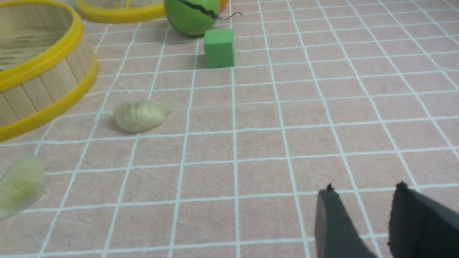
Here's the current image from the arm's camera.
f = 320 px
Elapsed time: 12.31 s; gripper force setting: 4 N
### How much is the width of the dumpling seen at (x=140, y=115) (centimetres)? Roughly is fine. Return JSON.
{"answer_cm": 3}

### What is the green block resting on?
The green block is resting on the tiled surface.

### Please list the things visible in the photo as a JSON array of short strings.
["yellow-rimmed round container", "second yellow-rimmed round object", "pale dumpling-like item", "pale greenish dumpling-like item", "green block", "round green object with dark stripes", "orange object", "tiled surface", "dark gripper fingers"]

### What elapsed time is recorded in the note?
The recorded elapsed time is 12.31 s.

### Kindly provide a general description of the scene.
The photo shows a pinkish-beige tiled surface with pale grid lines, viewed from above at an angle. Several objects are gathered toward the left and the top, including round yellow-rimmed items, pale food-like pieces and some green objects. Dark gripper fingers are visible at the lower right, and much of the right side of the surface is clear.

